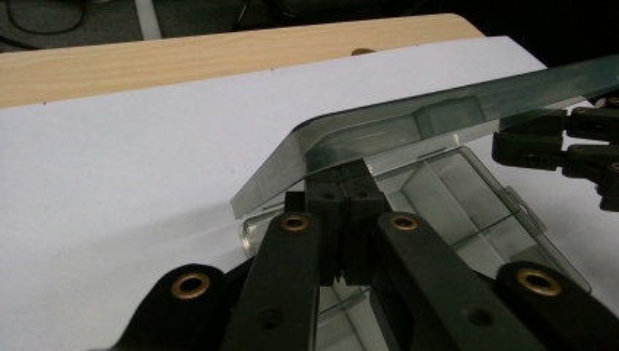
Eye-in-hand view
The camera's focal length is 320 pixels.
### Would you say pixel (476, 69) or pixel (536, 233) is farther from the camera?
pixel (476, 69)

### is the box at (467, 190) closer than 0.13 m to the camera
No.

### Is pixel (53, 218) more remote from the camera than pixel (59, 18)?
No.

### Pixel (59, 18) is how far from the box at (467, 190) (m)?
1.571

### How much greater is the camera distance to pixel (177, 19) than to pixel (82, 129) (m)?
1.113

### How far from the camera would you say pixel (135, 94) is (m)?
0.278

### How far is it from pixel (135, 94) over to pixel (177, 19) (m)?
1.307

